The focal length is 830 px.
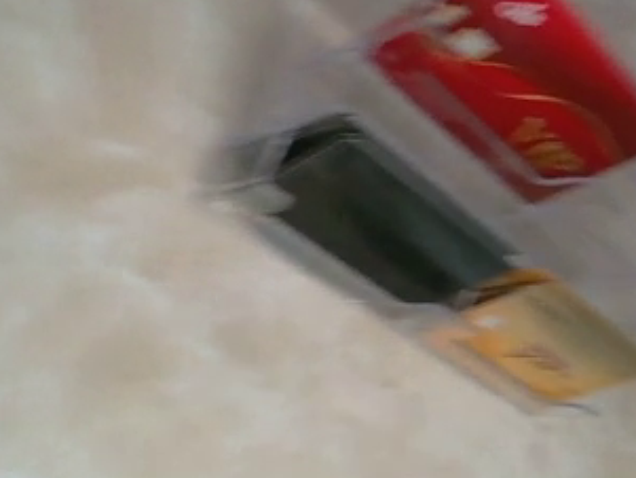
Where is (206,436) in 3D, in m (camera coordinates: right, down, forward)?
(-0.035, 0.062, 0.268)

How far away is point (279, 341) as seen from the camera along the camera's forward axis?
0.938 feet

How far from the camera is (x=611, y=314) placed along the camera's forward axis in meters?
0.311

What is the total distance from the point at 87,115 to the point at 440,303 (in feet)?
0.457

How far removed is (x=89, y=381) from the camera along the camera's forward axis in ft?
0.796

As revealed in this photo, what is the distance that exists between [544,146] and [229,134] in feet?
0.335

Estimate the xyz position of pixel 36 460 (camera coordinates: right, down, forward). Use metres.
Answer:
(-0.078, 0.061, 0.234)

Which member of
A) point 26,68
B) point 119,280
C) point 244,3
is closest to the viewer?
point 26,68

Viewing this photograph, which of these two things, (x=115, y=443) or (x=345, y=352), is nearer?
(x=115, y=443)

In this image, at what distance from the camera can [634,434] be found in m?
0.430

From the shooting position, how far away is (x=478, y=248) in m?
0.274

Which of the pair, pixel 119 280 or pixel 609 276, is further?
pixel 609 276

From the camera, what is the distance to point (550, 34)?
0.231 metres

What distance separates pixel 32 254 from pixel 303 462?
121mm

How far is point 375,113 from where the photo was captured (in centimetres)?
24.0

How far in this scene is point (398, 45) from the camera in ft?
0.777

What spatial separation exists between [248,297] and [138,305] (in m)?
0.040

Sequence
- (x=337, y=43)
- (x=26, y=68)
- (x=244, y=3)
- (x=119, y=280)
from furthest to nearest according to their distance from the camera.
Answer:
(x=337, y=43)
(x=244, y=3)
(x=119, y=280)
(x=26, y=68)

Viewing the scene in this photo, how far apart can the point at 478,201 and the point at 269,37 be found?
89 millimetres

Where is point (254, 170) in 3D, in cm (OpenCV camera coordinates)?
(-2.0, -2.2, 26.0)

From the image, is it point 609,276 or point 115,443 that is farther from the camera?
point 609,276

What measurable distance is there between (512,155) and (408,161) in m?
0.045

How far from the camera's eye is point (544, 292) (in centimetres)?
29.6
